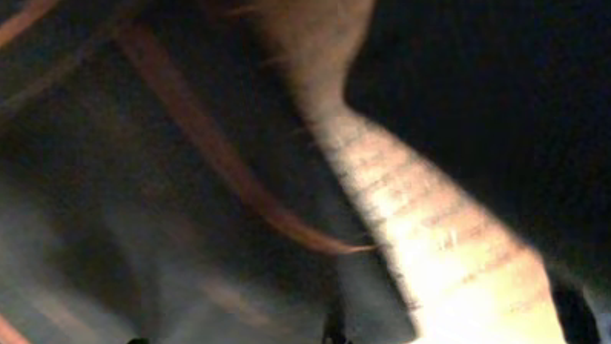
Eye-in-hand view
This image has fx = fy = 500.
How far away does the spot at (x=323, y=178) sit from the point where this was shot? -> ~9.6 cm
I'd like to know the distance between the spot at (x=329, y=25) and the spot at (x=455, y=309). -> ~6.8 cm
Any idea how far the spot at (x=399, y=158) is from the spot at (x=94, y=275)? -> ~6.5 cm
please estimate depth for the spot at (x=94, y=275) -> ~9.7 cm
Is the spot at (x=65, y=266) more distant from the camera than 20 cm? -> no
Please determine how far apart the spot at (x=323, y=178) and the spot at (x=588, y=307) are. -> ~4.8 cm
